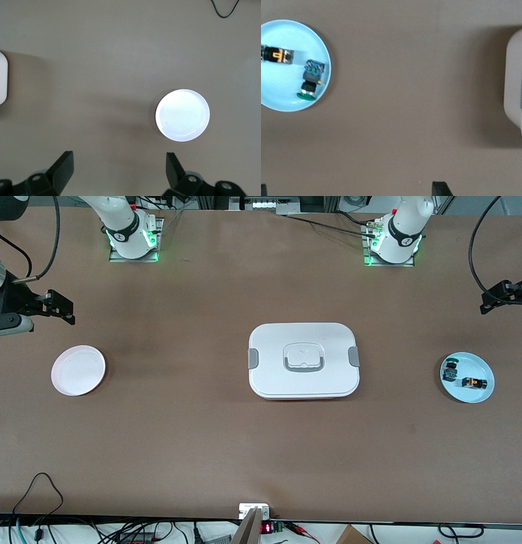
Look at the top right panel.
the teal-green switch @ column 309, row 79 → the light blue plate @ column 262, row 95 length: 4.6 inches
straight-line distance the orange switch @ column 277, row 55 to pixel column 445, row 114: 14.1 inches
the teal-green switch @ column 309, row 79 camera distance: 20.9 inches
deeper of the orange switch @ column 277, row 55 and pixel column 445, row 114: pixel column 445, row 114
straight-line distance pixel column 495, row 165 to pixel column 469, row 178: 2.4 inches
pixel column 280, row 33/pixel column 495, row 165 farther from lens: pixel column 495, row 165
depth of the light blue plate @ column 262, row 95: 22.1 inches
